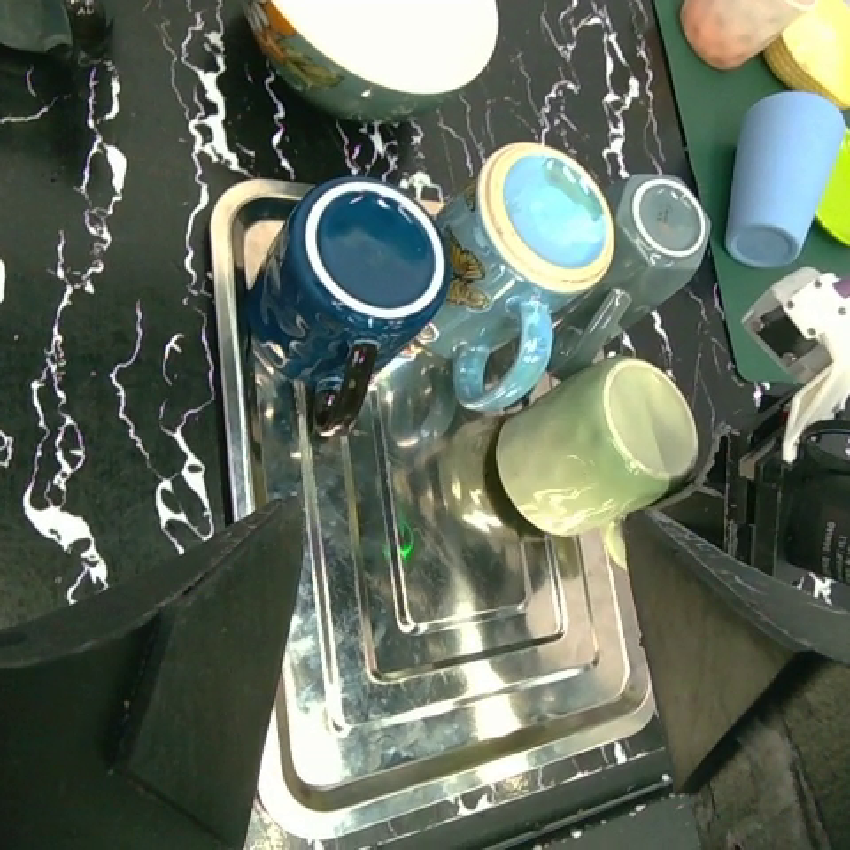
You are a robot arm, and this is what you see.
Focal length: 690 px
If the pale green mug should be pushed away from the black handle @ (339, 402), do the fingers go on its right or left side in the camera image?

left

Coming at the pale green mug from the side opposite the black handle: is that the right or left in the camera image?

right

